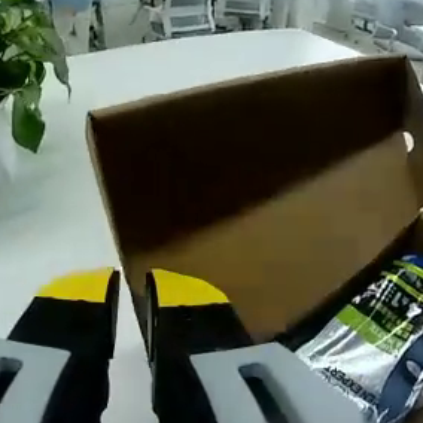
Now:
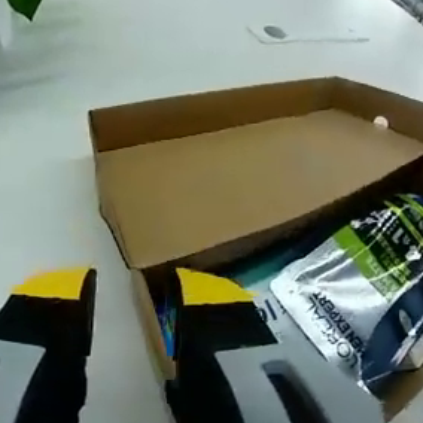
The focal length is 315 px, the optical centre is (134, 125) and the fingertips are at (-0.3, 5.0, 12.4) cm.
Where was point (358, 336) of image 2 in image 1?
[371, 392]
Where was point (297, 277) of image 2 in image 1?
[308, 357]
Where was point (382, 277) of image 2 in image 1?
[386, 339]
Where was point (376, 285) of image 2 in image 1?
[381, 347]
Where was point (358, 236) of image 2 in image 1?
[359, 310]
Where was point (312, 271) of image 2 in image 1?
[321, 350]
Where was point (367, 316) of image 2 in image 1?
[376, 375]
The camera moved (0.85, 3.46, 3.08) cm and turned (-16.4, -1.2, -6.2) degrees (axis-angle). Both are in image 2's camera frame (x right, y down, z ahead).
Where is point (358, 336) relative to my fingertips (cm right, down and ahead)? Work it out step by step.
Match in image 1: (371, 392)
Lens distortion: too large to triangulate
Depth ≈ 13.0 cm
Right of the camera ≈ 14.7 cm
Down from the camera ≈ 13.8 cm
Offset = (right, down, depth) − fingertips = (14.7, 13.8, 13.0) − (-0.3, 5.0, 12.4) = (15.0, 8.8, 0.6) cm
Between the fingers? no
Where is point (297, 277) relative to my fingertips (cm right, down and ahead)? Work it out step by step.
Match in image 1: (308, 357)
Lens distortion: too large to triangulate
Depth ≈ 17.8 cm
Right of the camera ≈ 11.3 cm
Down from the camera ≈ 10.5 cm
Offset = (right, down, depth) − fingertips = (11.3, 10.5, 17.8) − (-0.3, 5.0, 12.4) = (11.6, 5.5, 5.4) cm
Between the fingers? no
